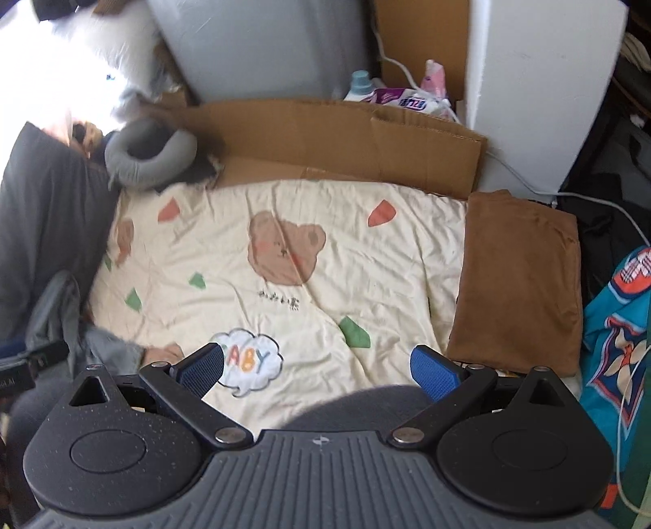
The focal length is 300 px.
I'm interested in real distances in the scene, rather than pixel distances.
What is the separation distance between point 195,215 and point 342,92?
513mm

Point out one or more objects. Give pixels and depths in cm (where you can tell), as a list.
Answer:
- teal printed cloth [619, 318]
- folded brown garment [517, 281]: 45.7 cm
- blanket [326, 252]: 66.9 cm

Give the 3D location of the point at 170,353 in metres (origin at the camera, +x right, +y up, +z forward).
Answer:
(-0.358, -0.182, 0.630)

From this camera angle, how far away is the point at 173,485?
0.128 ft

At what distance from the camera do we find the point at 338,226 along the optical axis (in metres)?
0.694

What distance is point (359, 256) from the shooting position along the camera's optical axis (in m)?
0.650

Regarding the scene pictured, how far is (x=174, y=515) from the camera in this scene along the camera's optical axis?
3.2 cm

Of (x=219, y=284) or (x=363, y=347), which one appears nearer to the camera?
(x=363, y=347)

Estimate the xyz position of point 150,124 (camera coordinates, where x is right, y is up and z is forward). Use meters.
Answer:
(-0.562, 0.490, 0.780)

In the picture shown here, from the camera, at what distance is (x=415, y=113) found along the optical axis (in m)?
0.539

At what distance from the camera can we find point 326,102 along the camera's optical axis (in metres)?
0.608

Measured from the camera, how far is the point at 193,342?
63.2 cm

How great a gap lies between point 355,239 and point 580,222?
54.2cm

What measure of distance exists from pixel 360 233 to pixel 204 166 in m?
0.538

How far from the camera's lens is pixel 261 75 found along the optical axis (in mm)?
622

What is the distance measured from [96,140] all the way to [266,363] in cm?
86.5

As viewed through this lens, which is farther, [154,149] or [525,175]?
[154,149]
